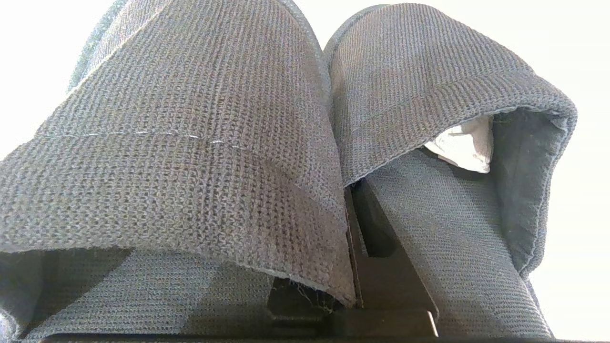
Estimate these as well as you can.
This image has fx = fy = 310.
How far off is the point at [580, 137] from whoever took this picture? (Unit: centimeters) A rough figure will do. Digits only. 46
